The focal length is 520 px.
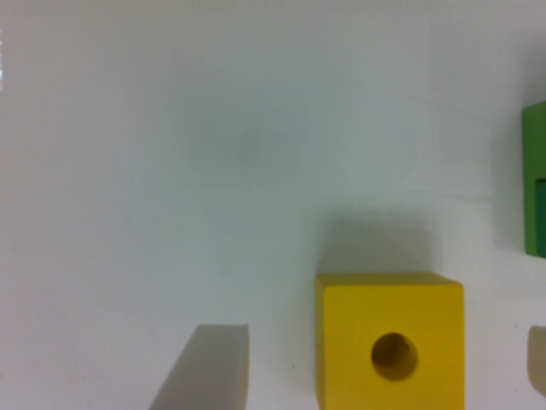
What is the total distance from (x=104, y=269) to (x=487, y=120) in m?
0.14

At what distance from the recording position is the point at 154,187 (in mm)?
172

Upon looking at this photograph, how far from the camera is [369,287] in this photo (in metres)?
0.15

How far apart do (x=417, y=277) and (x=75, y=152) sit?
11.6cm

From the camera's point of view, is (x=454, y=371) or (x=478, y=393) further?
(x=478, y=393)

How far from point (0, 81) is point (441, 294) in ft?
0.50

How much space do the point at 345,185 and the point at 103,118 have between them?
0.270ft

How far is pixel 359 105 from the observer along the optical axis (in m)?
0.17

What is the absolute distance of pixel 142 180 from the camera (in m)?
0.17

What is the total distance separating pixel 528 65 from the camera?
0.570 ft

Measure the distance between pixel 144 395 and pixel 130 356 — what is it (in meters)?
0.01

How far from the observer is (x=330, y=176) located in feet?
0.57

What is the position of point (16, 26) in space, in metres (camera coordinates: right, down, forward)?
(-0.084, -0.058, 0.171)

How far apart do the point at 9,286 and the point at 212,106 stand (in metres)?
0.09

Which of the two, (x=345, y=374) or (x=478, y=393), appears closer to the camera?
(x=345, y=374)

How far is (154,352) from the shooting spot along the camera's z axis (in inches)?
6.79

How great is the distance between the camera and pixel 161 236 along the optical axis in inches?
6.78

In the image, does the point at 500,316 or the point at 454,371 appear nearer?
the point at 454,371

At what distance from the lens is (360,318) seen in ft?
0.50

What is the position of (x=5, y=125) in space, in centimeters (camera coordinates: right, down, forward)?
(-8.7, -2.5, 17.1)

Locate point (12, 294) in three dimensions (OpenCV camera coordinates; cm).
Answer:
(-8.5, 2.9, 17.1)
